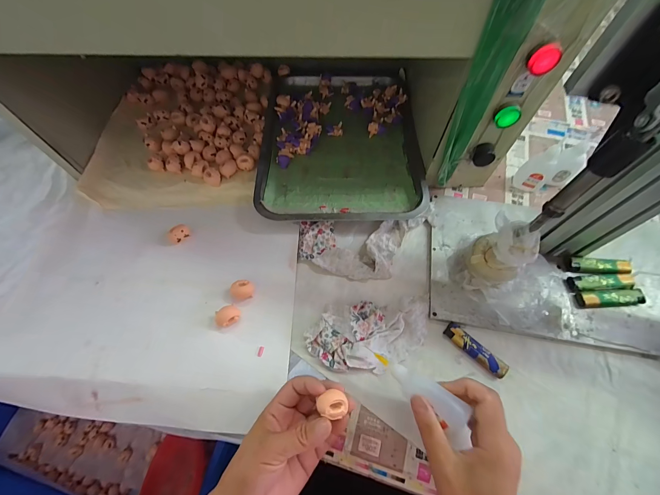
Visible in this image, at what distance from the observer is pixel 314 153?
0.495 meters

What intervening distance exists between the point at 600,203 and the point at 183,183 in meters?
0.560

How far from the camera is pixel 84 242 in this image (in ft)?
1.404

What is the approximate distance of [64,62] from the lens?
0.403 metres

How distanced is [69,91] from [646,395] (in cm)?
85.4

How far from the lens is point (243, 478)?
247 mm

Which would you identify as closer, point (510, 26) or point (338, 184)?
point (510, 26)

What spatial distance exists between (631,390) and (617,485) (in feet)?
0.340

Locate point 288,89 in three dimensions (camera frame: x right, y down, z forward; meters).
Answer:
(-0.079, -0.303, 0.553)

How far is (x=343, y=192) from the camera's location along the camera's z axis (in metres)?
0.456

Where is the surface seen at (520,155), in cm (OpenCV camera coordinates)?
(33.6, -16.2, 50.8)

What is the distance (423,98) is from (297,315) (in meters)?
0.446

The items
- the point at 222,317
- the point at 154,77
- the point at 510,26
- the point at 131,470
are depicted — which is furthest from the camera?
the point at 131,470

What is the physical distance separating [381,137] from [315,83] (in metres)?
0.190

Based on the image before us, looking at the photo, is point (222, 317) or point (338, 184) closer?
point (222, 317)

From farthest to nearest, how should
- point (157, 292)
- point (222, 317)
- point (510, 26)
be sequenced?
point (157, 292) > point (222, 317) > point (510, 26)

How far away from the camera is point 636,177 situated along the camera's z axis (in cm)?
27.9

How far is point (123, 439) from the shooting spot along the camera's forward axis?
765mm

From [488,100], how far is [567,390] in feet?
1.163

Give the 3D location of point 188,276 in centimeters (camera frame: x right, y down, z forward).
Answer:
(-20.7, 4.2, 42.0)

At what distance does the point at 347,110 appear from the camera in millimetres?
538

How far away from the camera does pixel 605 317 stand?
0.369m

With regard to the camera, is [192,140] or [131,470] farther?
[131,470]
